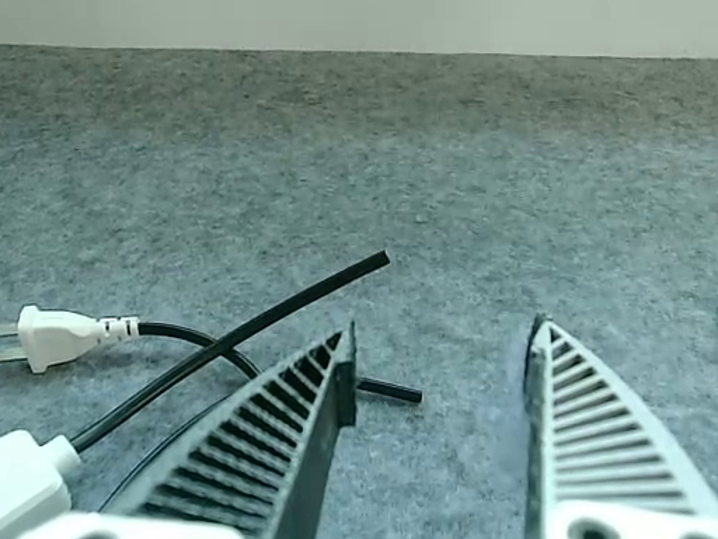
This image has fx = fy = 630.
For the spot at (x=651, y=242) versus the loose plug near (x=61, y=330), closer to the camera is the loose plug near (x=61, y=330).
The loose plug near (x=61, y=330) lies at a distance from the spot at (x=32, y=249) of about three inches.
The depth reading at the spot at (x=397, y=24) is seventeen inches.
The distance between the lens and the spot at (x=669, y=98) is seventeen inches.
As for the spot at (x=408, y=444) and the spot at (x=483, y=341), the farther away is the spot at (x=483, y=341).
